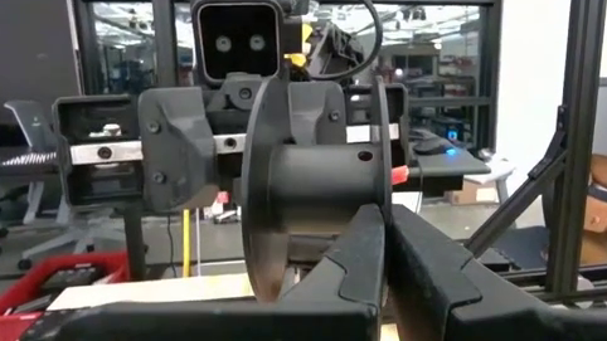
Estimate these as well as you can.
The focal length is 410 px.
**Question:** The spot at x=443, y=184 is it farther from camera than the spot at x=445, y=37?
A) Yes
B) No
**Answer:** B

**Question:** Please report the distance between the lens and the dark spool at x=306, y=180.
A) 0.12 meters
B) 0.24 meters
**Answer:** A

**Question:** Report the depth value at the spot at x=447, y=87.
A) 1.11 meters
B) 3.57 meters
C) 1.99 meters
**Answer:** B

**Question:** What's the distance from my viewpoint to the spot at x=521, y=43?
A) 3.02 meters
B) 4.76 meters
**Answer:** A

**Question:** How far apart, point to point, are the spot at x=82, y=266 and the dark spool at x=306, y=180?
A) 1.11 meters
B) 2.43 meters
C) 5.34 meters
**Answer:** B

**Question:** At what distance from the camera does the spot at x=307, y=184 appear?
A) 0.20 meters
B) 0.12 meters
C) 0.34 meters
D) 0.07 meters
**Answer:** B

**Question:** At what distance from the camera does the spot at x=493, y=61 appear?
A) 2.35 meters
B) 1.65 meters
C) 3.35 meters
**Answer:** C

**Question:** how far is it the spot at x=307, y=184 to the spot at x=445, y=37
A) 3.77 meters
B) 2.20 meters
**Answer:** A

